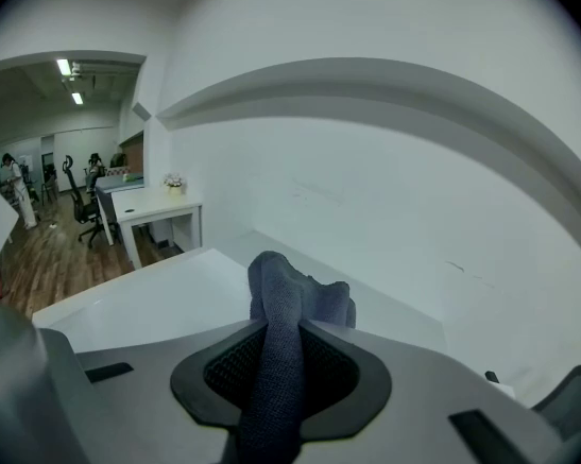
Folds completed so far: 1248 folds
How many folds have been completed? So far, 1248 folds have been completed.
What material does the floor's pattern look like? Wood
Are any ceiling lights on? Yes, they are lit.
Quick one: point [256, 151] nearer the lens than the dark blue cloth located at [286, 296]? No
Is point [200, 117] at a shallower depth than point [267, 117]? No
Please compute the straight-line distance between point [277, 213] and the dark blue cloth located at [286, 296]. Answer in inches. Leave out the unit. 26.7
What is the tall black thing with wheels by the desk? It is an office chair.
